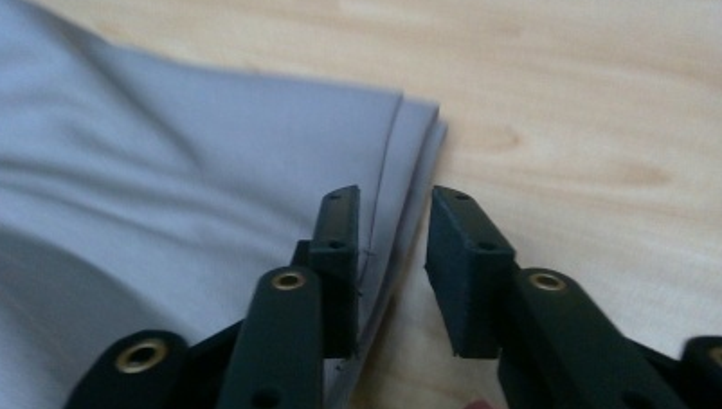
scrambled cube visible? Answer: No.
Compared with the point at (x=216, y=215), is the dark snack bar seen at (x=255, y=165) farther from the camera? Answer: No dark snack bar in view.
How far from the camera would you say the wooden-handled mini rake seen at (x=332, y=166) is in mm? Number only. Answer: No wooden-handled mini rake visible.
